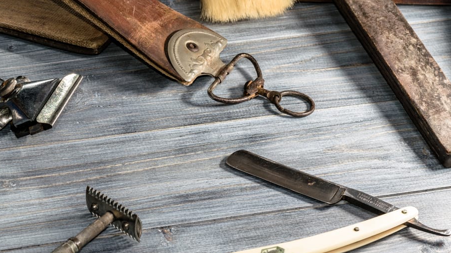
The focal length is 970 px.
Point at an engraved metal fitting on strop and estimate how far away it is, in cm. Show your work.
Pixel: (210, 62)
Edges: (169, 40), (309, 114)
Apparent size = sqrt((309 - 169)**2 + (114 - 40)**2) = 158 px
Actual size ~ 11.6 cm
Distance = focal length * actual size / apparent size = 970 * 11.6 / 158 = 71.2 cm
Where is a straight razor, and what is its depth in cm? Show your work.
Pixel: (314, 185)
Edges: (227, 157), (449, 232)
Apparent size = sqrt((449 - 227)**2 + (232 - 157)**2) = 234 px
Actual size ~ 15.3 cm
Distance = focal length * actual size / apparent size = 970 * 15.3 / 234 = 63.4 cm
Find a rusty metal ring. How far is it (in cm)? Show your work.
Pixel: (293, 94)
Edges: (267, 96), (314, 108)
Apparent size = sqrt((314 - 267)**2 + (108 - 96)**2) = 49 px
Actual size ~ 3.5 cm
Distance = focal length * actual size / apparent size = 970 * 3.5 / 49 = 69.3 cm
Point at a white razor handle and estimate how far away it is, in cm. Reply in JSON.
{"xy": [309, 246], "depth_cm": 58.5}
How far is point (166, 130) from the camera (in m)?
0.685
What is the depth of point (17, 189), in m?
0.647
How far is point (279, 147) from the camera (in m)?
0.667
